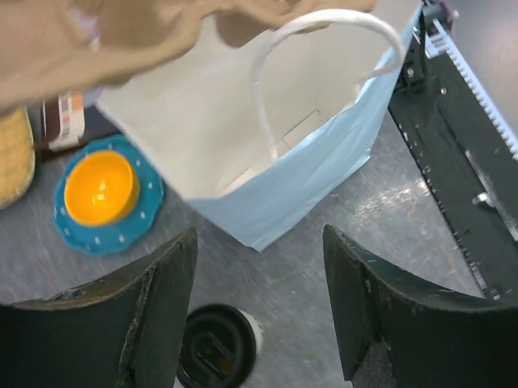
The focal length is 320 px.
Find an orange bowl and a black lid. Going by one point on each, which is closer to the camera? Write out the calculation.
Orange bowl: at (101, 187), depth ~ 48.7 cm
Black lid: at (218, 343), depth ~ 31.0 cm
Compare the depths: 31.0 < 48.7
Closer to the camera: black lid
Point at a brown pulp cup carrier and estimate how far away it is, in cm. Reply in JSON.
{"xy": [58, 42], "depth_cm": 11.9}
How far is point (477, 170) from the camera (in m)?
0.417
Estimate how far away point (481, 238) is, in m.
0.395
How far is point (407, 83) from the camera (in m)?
0.468
